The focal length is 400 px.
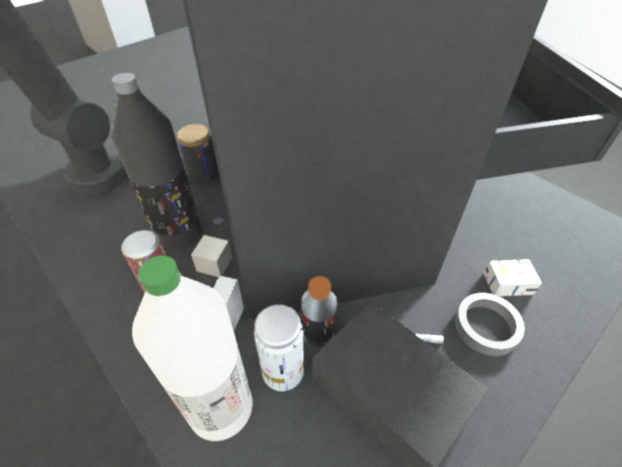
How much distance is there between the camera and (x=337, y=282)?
622 mm

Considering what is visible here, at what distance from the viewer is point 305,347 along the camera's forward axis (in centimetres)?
61.4

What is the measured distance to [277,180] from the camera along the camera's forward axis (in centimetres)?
44.6

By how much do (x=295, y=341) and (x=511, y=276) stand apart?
398mm

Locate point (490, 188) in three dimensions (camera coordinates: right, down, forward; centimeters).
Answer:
(38.8, -9.8, 86.4)

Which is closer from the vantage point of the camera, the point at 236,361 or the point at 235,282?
the point at 236,361

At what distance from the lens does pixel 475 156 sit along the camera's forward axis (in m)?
0.489

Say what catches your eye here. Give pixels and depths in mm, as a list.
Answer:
- bottle (191,349): 354 mm
- jar (197,153): 811 mm

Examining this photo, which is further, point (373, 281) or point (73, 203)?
point (73, 203)

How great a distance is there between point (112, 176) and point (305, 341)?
0.545m

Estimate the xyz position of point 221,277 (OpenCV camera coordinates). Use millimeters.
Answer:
(-135, 67, 602)

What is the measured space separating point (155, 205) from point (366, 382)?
43.1 cm

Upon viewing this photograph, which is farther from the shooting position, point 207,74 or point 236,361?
point 236,361

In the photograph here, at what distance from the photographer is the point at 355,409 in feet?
1.727

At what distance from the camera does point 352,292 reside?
2.140ft

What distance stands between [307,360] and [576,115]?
0.532m

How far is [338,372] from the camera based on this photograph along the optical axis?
0.521m

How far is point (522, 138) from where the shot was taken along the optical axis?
509mm
